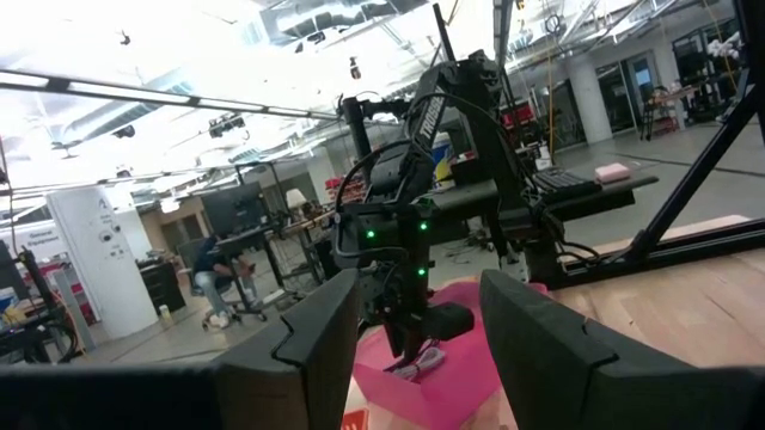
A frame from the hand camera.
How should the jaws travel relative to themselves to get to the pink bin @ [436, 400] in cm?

right by 4.4 cm, then down by 27.8 cm, then forward by 23.2 cm

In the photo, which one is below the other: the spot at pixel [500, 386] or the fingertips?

the spot at pixel [500, 386]

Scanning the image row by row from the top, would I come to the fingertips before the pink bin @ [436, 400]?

yes

